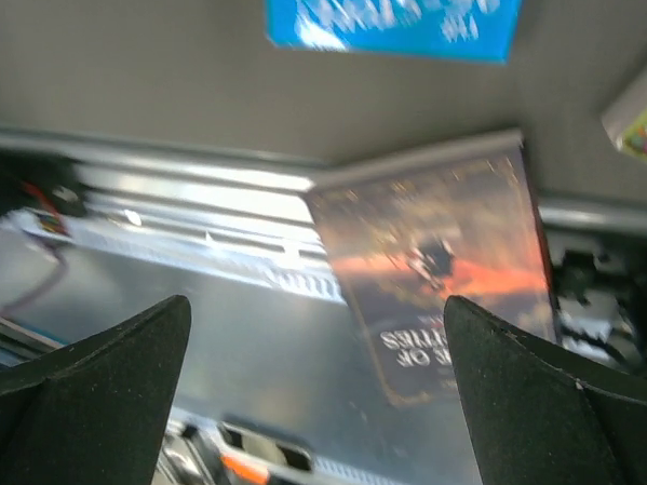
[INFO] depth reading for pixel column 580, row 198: 26.5 cm
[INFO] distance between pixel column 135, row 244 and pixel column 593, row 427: 46.3 cm
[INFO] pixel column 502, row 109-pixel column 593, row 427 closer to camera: Pixel column 593, row 427
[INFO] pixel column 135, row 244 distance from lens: 45.8 cm
